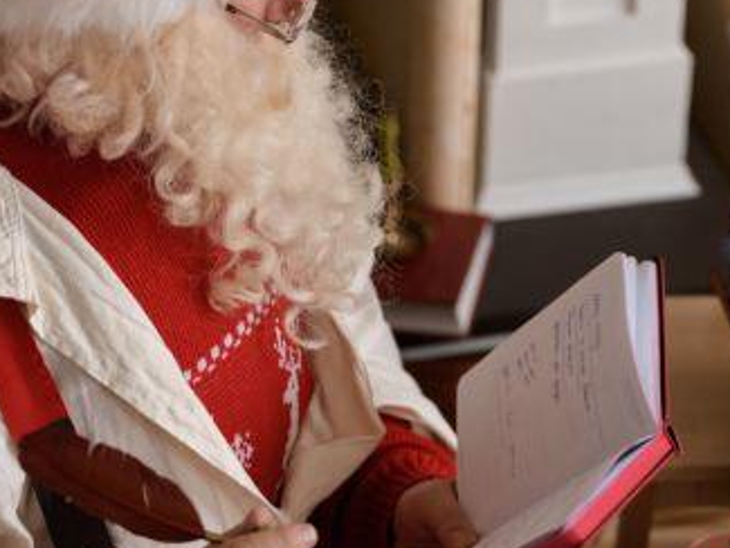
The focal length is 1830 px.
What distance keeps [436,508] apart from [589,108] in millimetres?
1324

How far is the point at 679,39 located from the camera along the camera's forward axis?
2731 millimetres

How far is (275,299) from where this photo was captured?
4.80 ft

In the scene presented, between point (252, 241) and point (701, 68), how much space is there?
1.68 m

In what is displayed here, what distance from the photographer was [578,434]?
1.24 metres

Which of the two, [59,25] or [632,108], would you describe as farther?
[632,108]

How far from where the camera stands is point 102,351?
1.32 m

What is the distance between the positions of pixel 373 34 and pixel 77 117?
1555 millimetres

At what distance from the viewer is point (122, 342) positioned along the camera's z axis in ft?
4.33

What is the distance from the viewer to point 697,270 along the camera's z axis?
8.54 feet

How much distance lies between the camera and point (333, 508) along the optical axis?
1591 millimetres

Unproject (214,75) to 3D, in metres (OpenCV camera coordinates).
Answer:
(-0.11, -0.14, 1.33)

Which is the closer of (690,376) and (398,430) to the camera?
(398,430)

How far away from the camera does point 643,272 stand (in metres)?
1.30

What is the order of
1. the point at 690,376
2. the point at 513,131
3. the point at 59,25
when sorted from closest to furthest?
the point at 59,25
the point at 690,376
the point at 513,131

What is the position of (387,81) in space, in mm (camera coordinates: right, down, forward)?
(34, -289, 2756)

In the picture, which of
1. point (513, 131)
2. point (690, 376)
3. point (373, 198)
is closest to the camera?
point (373, 198)

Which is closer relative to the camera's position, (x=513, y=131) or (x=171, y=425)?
(x=171, y=425)

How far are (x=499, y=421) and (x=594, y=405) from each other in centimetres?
15

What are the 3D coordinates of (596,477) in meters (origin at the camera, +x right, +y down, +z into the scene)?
(0.15, 0.13, 1.16)

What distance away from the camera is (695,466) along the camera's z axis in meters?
1.89

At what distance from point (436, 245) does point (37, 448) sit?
1.20 metres

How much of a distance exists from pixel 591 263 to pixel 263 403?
1237 mm
